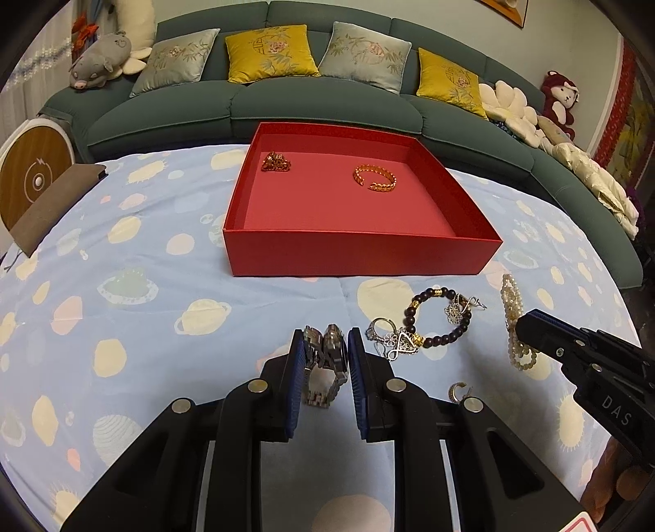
how far away is the bench at pixel [122, 286] from the camera in this shot
approx. 0.169 m
the depth at the earring at pixel [458, 391]?
approx. 0.156 m
What's the distance to the spot at pixel [473, 142] from the camera position?
approx. 0.820 m
Depth reading at the red tray at pixel [360, 255]?
approx. 0.191 m
Distance of the spot at pixel [399, 230] from the lens?
approx. 0.260 m
